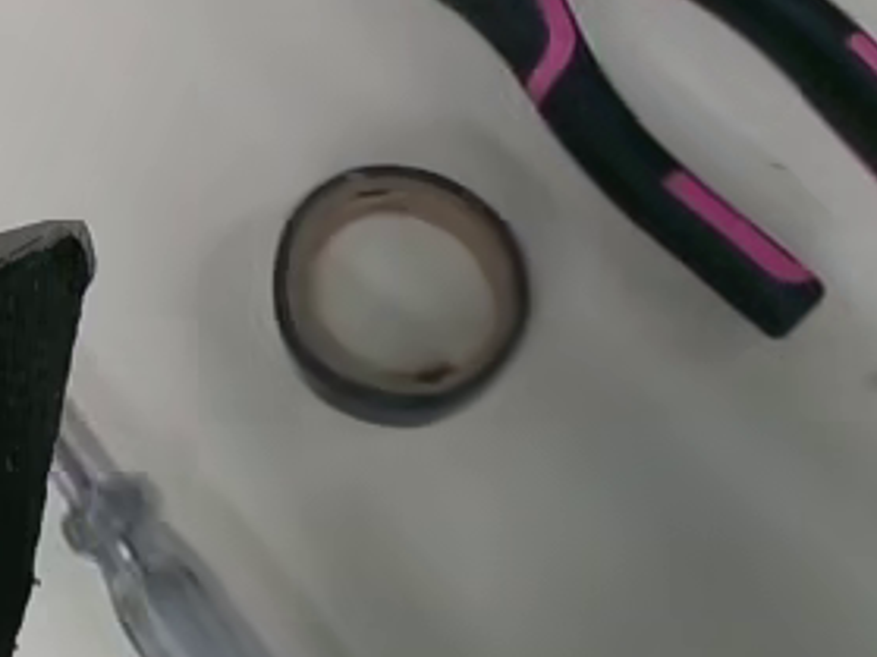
Range to the dark tape roll, in centimeters? Round it. Digits only.
20
Do you know how wide the dark tape roll is, in centimeters? Round it. Digits only.
4
